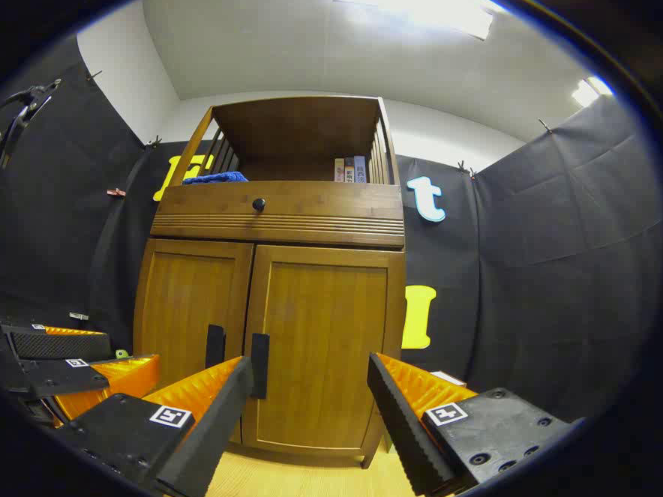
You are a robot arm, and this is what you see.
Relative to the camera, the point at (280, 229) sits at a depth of 453 millimetres.
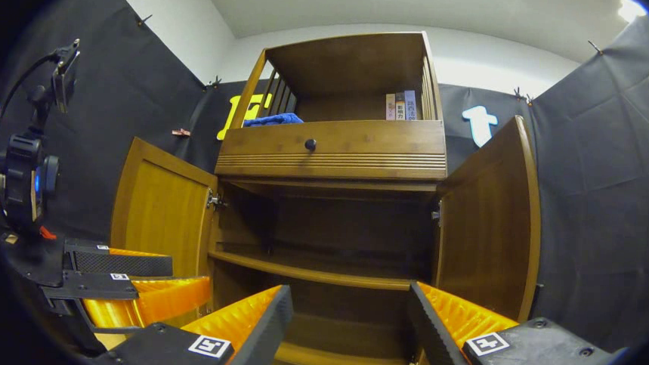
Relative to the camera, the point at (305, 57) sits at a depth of 829 millimetres.
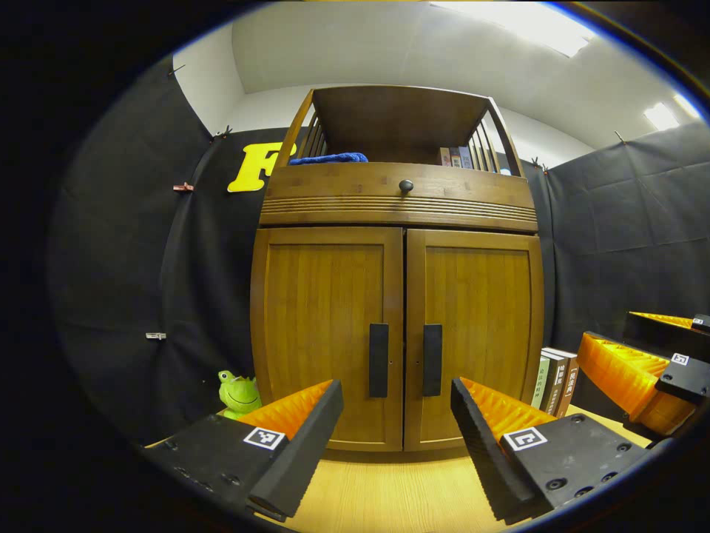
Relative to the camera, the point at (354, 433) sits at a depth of 373 millimetres.
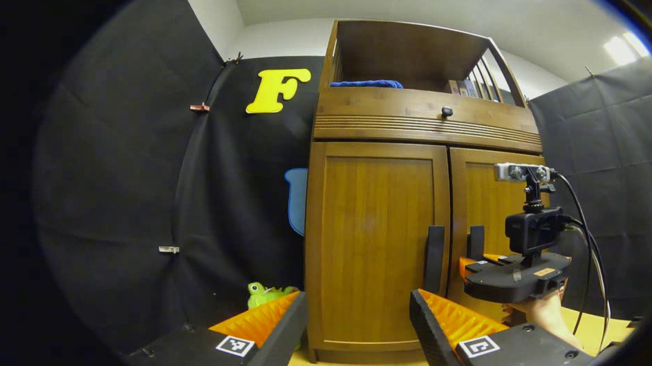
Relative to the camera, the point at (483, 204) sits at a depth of 372 millimetres.
